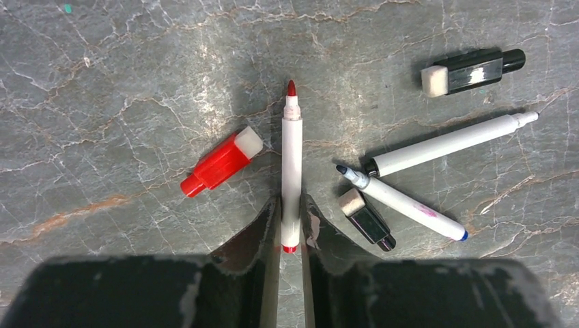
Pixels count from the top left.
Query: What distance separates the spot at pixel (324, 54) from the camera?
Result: Roughly 0.122 m from the viewpoint.
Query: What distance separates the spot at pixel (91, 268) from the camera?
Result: Roughly 0.033 m from the viewpoint.
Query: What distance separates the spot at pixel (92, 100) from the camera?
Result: Roughly 0.122 m from the viewpoint.
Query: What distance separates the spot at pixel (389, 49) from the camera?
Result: Roughly 0.123 m from the viewpoint.
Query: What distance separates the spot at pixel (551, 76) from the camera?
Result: Roughly 0.134 m from the viewpoint.
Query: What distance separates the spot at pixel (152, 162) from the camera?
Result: Roughly 0.136 m from the viewpoint.
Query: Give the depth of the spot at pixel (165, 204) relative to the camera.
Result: I'd say 0.146 m.
